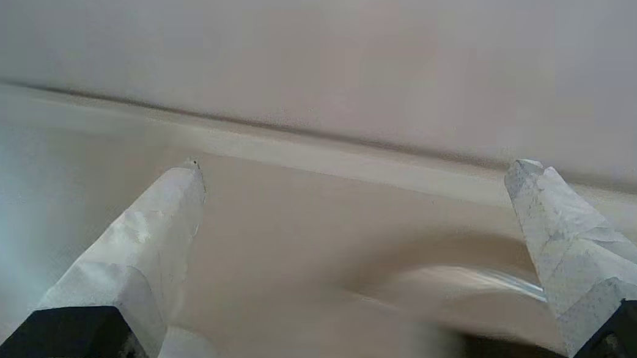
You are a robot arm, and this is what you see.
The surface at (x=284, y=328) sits 26.5 centimetres from the camera.
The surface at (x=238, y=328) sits 26.3 centimetres from the camera.
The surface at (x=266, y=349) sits 25.4 centimetres from the camera.
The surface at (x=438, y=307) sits 28.2 centimetres from the camera.
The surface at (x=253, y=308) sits 27.4 centimetres from the camera.
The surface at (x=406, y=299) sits 28.5 centimetres from the camera.
